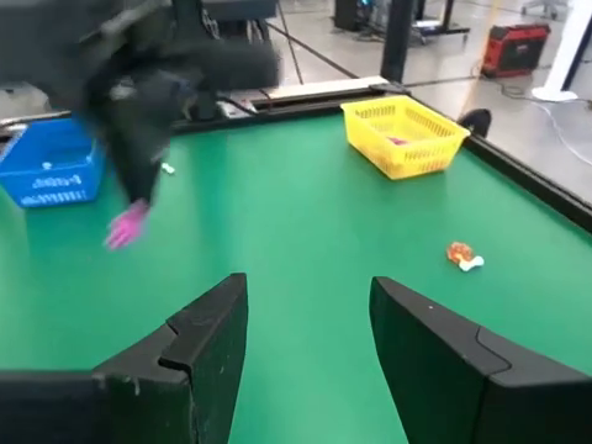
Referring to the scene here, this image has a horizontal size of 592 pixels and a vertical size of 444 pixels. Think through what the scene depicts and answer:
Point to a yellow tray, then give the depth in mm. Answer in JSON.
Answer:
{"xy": [405, 133], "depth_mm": 630}

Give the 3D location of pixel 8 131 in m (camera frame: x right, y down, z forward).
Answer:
(-0.459, -0.144, 0.607)

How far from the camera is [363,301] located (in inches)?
14.23

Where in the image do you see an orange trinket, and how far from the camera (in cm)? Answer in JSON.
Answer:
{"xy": [464, 257], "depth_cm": 40.4}

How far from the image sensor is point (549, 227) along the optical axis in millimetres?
457

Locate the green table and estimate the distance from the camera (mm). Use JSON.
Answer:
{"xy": [305, 211], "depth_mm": 477}

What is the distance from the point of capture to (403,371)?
0.086m

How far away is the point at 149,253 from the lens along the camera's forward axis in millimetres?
411

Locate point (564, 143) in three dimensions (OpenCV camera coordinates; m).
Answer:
(1.626, -0.475, 2.505)

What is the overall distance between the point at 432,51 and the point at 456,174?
13.589 feet

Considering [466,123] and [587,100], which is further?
[587,100]

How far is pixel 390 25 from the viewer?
2269mm

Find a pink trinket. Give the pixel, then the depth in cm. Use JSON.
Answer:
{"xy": [127, 227], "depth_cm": 26.8}

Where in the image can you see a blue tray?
(49, 167)

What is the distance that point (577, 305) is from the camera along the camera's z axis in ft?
1.190

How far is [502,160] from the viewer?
560 mm

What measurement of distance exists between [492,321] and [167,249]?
1.034 ft

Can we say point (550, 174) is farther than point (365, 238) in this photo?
Yes

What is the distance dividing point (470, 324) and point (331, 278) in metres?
0.309

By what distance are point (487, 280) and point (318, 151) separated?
1.020 ft

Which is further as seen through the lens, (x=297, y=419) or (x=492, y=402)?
(x=297, y=419)

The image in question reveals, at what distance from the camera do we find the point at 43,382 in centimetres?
3.3
